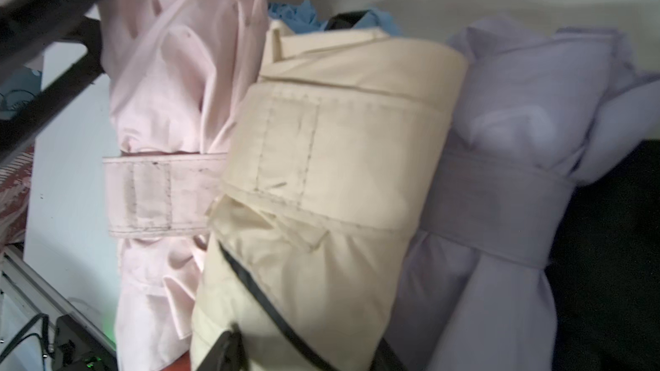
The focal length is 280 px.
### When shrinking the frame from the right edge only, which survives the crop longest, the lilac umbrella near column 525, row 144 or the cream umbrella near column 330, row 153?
the cream umbrella

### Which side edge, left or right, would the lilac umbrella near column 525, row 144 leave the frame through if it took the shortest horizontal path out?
right

